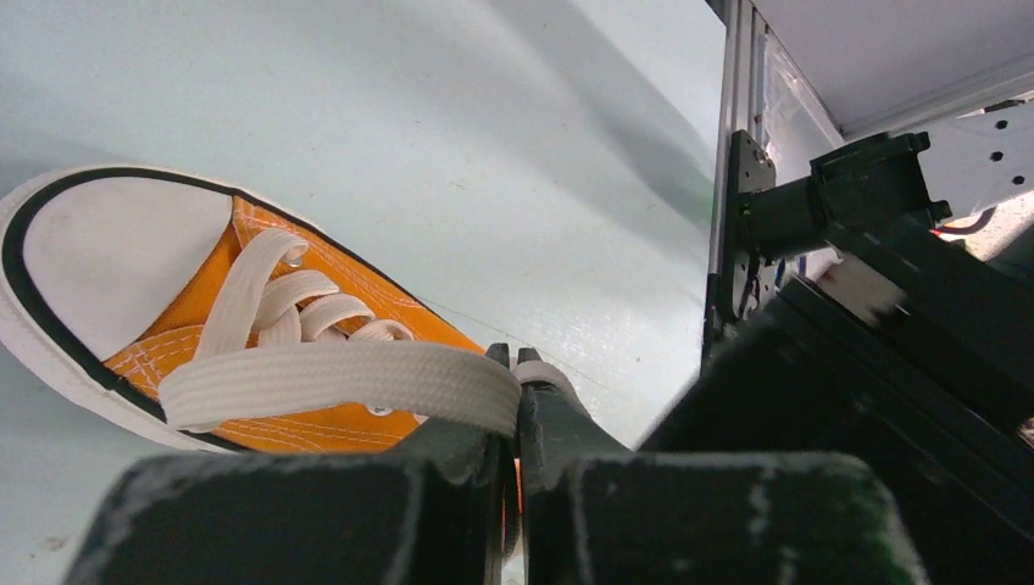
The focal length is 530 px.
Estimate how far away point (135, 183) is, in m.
0.153
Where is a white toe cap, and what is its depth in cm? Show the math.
Position in the image: (123, 234)
Edges: (52, 310), (179, 183)
Span in the image = sqrt((179 - 52)**2 + (310 - 183)**2) = 180 px
True span ~ 4.9 cm
Depth = focal length * true span / span in the image = 530 * 4.9 / 180 = 14.4 cm
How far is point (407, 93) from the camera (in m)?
0.272
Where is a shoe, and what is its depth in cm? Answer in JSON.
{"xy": [195, 316], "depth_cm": 15.0}
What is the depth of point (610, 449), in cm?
8.1
